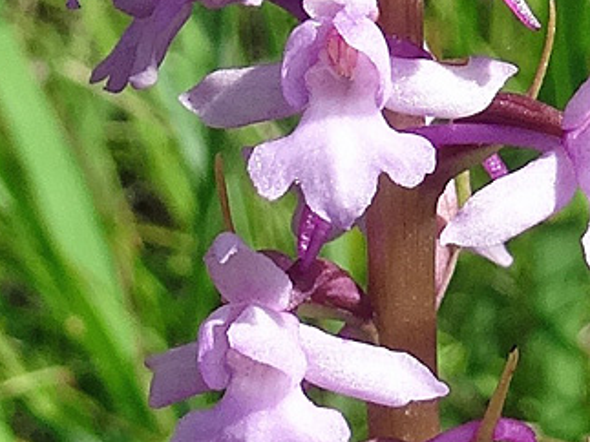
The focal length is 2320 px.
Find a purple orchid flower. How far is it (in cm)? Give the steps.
Pixel: (342, 108)
Endpoints: (207, 123), (514, 68)
Apparent size = √((514 − 207)² + (123 − 68)²) = 312 px
Physical size ≈ 1.1 cm
Distance = focal length × physical size / apparent size = 2320 × 1.1 / 312 = 8.2 cm
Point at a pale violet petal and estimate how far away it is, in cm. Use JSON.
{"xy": [338, 159], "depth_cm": 8.0}
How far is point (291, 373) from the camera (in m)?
0.08
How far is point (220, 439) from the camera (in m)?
0.08
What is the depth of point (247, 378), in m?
0.09
